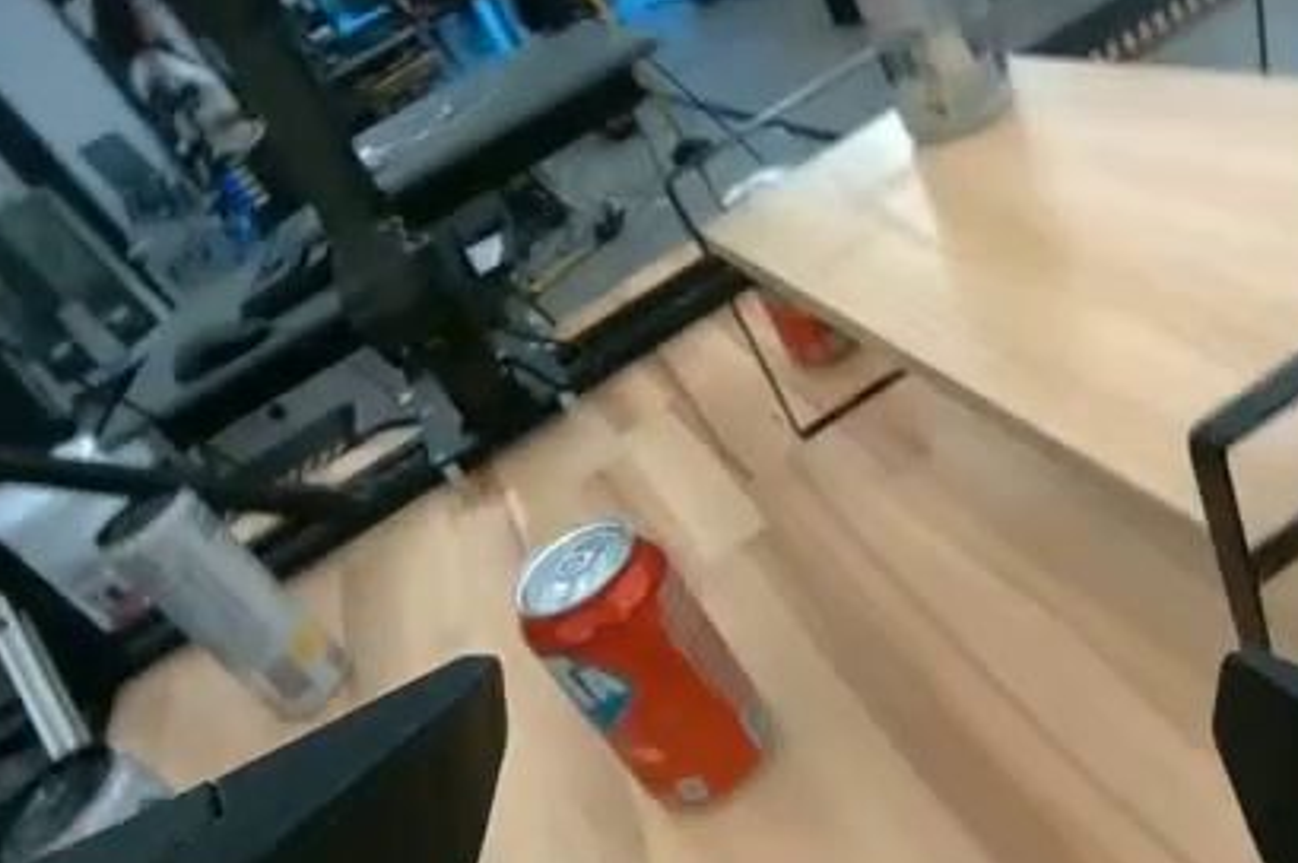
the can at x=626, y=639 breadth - 6.1 cm
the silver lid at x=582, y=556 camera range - 40.4 cm
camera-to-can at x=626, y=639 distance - 38.6 cm
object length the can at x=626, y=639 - 12.9 cm
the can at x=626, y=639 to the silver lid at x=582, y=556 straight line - 4.0 cm
